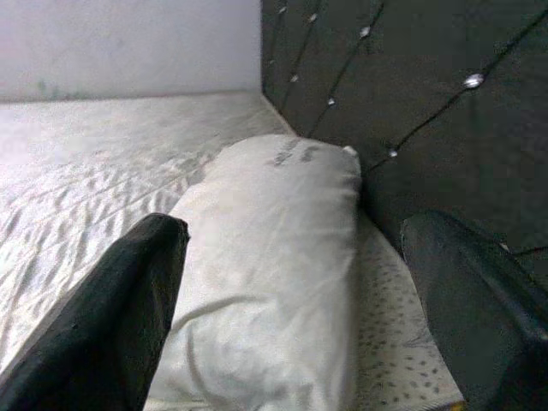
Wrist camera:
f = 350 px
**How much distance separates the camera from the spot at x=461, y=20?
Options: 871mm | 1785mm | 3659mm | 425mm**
425mm

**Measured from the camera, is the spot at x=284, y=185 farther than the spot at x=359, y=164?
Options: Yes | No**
No

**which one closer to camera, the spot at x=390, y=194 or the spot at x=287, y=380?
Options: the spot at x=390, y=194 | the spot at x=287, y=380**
the spot at x=287, y=380

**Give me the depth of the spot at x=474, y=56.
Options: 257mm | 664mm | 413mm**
413mm

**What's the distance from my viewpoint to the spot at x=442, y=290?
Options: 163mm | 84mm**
84mm

